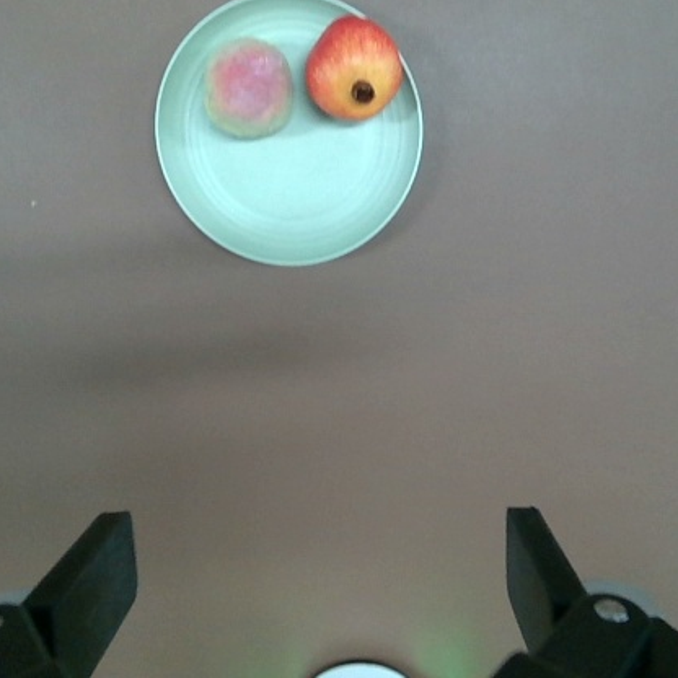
[request] Relative to the gripper, how far over to the left or right is the green plate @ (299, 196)? Reply in plain English.
[reply] Roughly 4.1 cm left.
[request] Would moving the gripper 50 cm in its pointing direction leave it still before the green plate? True or false?
[reply] False.
[request] For the tool to point directly at the green plate, does it move up or down in the camera picture? Reply in plain English.
[reply] Up, toward the green plate.
